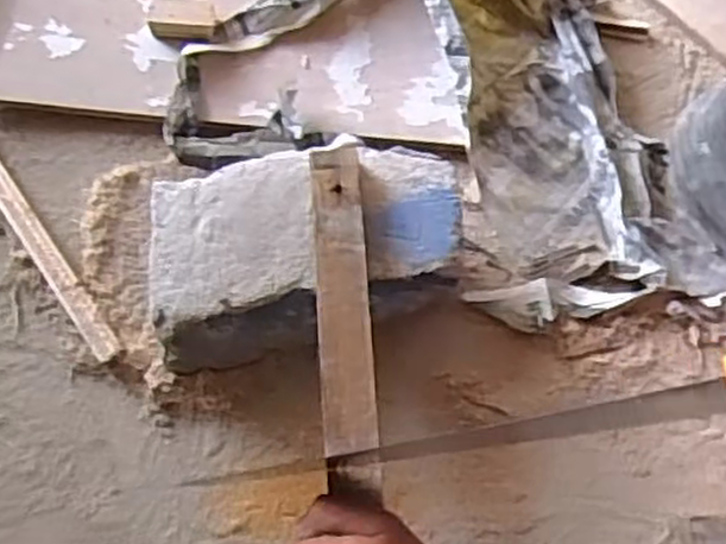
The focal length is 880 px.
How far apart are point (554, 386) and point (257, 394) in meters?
0.202

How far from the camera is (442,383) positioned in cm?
60.5

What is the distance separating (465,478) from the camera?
585 millimetres

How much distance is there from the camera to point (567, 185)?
0.656 metres

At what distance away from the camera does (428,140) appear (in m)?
0.660

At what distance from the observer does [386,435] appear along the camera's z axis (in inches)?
23.10

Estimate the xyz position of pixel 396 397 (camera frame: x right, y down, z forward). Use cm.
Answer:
(2.2, 8.5, 60.0)

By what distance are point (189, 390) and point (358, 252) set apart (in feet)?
0.511

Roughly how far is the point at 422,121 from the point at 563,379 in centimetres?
21.7

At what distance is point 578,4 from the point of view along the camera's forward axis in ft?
2.249

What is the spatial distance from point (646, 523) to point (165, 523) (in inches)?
12.22

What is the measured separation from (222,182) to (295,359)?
132mm

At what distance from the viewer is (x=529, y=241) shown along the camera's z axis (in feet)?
2.115

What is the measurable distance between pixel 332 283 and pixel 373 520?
14.2 cm

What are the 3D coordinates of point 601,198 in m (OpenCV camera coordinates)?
(0.175, -0.054, 0.654)

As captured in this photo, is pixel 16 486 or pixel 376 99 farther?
pixel 376 99

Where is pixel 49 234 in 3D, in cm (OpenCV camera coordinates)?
(-22.6, -2.7, 63.0)

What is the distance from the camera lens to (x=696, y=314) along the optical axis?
0.620 meters

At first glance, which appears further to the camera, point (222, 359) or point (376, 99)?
point (376, 99)

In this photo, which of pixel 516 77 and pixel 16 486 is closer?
pixel 16 486

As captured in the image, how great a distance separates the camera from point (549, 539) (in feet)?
1.870
